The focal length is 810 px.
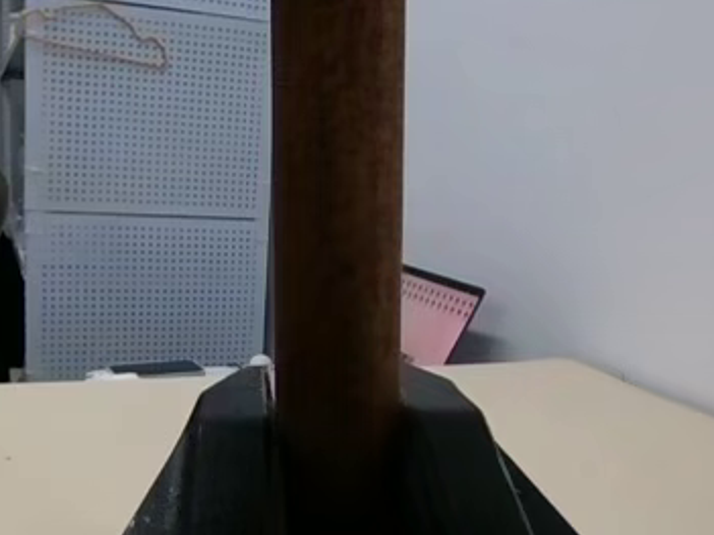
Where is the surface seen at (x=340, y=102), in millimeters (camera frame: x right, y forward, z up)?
(-2, 71, 14)

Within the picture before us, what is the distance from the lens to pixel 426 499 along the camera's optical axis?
6.7 cm

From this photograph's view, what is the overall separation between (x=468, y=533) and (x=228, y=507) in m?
0.019

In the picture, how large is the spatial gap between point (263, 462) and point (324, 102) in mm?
32

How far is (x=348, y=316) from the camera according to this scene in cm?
7.2

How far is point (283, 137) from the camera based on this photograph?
0.073m

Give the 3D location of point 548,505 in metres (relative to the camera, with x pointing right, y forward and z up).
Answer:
(0.016, 0.070, -0.020)

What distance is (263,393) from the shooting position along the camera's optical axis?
3.13 inches

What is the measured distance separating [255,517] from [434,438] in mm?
19

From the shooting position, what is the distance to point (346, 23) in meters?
0.071

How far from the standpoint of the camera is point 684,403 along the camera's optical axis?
2.720ft

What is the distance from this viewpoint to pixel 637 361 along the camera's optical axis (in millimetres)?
875

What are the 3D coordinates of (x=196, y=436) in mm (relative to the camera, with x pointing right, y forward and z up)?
(-14, 71, -15)

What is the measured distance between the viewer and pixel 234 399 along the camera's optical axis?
0.077 meters

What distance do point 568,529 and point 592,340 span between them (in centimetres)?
89.1

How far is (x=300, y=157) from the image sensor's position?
0.235 ft
